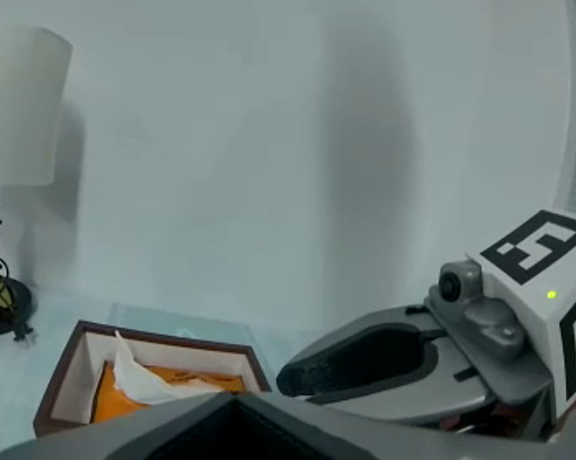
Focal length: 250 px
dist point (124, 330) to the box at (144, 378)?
About 9.7 centimeters.
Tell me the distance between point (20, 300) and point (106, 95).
About 34.0 centimeters.
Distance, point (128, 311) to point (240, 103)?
About 41.2 centimeters.
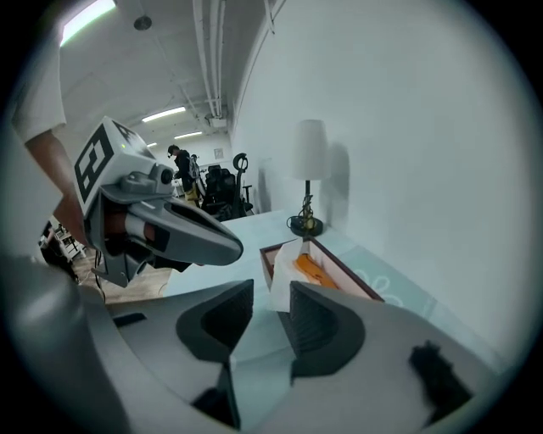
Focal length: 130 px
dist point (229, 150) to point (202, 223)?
About 500.8 centimeters.
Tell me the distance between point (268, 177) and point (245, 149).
About 116.3 centimeters.
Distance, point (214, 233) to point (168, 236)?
About 3.8 centimeters.
